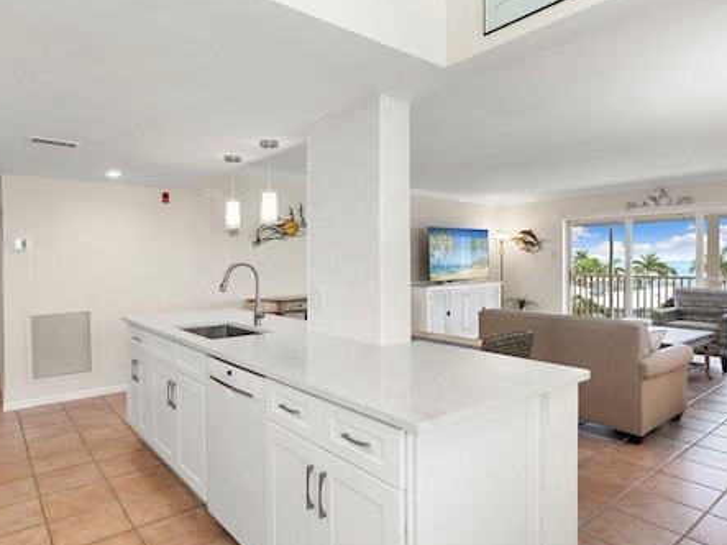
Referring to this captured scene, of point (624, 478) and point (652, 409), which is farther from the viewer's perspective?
point (652, 409)

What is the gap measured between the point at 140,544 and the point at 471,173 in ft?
16.7

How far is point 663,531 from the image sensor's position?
7.84ft

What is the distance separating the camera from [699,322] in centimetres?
587

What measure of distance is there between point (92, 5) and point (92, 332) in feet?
13.0

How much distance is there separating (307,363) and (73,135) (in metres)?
2.37

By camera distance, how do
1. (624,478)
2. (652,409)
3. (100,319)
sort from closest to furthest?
(624,478), (652,409), (100,319)

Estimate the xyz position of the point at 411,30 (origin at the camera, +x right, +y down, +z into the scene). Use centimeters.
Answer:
(19, -98, 191)

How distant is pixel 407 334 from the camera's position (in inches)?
101

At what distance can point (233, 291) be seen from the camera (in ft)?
18.1

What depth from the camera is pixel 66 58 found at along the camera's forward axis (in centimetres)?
190

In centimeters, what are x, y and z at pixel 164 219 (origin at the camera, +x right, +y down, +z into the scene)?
(-220, -59, 510)

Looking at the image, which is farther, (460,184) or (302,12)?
(460,184)

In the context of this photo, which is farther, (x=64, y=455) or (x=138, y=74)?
(x=64, y=455)

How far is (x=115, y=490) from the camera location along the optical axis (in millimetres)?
2750

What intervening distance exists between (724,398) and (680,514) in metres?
2.65

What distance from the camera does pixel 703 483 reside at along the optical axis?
2882mm

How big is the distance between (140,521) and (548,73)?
10.8 feet

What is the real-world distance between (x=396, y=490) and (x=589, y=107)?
3.06m

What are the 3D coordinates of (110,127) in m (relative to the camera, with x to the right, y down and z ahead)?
(-1.60, -0.92, 2.88)

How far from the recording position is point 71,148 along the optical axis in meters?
3.35

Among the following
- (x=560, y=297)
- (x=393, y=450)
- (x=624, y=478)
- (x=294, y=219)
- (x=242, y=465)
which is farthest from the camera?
(x=560, y=297)

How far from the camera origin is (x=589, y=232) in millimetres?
7957
